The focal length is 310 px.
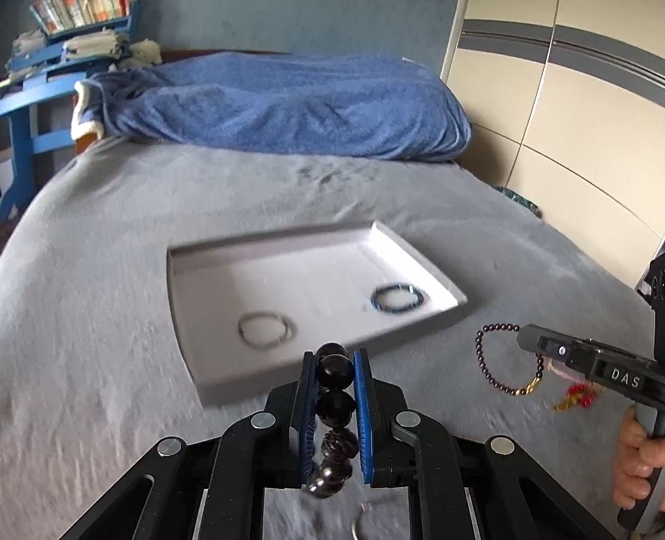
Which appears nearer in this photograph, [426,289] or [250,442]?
[250,442]

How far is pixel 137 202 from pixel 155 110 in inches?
19.29

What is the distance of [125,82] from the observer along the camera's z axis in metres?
0.76

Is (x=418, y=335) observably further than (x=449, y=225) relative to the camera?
No

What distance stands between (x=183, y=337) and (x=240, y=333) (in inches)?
2.19

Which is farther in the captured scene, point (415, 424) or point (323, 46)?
point (323, 46)

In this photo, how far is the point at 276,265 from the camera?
1.230 ft

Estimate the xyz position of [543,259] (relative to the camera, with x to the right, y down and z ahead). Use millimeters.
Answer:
(450, -27, 550)

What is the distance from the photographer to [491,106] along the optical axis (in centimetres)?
144.3

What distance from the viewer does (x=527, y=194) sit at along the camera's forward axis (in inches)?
52.24

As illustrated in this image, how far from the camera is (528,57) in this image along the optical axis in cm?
111.5

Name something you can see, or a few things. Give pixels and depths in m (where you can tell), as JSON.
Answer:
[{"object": "blue blanket", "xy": [286, 100], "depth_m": 0.877}, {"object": "thin silver ring", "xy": [380, 530]}, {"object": "shallow white tray", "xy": [197, 355], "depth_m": 0.247}]

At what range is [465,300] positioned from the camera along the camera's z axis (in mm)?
322

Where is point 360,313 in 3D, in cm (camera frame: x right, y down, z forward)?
(3.1, 4.7, 33.0)

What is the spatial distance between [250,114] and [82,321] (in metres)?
0.81

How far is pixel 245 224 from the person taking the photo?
45.6 centimetres

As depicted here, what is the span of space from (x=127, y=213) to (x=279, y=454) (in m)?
0.51

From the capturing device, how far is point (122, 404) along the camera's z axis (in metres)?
0.19
